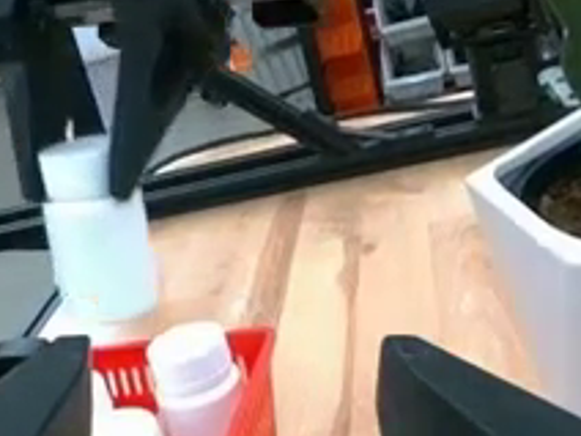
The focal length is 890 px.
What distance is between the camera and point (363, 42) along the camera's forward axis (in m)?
2.545

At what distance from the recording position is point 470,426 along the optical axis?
0.277 feet

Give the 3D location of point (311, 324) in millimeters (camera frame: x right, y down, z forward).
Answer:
(10, 64, 543)

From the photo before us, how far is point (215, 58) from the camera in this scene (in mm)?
363

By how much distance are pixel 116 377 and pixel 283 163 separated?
39.6 cm

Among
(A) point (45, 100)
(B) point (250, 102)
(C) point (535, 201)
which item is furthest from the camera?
(B) point (250, 102)

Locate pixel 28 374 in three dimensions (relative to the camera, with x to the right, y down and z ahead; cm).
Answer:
(-2.7, 1.6, 8.9)

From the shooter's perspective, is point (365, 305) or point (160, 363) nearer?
point (160, 363)

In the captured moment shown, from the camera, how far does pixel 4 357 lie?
1.899 ft

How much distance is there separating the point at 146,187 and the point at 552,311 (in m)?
0.613

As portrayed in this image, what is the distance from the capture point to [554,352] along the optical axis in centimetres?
25.8

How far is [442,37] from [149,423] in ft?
1.608

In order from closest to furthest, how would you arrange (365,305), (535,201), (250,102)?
(535,201), (365,305), (250,102)

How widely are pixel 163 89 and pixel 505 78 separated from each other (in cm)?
45.7

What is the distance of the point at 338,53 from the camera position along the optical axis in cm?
254.6

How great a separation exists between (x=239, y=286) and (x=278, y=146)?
240 millimetres

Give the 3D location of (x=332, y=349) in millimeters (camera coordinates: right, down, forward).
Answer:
(22, 74, 508)

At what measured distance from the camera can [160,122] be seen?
1.127 feet

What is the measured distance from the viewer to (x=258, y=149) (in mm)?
837

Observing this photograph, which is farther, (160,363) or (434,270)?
(434,270)

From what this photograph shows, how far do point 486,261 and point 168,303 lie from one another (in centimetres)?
21.1

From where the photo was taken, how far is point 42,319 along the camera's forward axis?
0.655 metres
